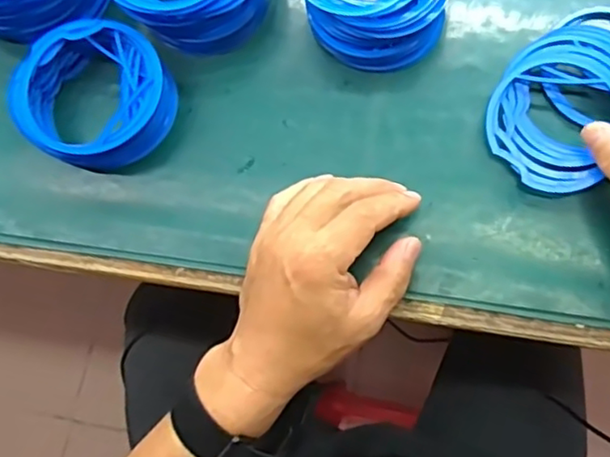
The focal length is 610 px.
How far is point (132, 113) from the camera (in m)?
0.407
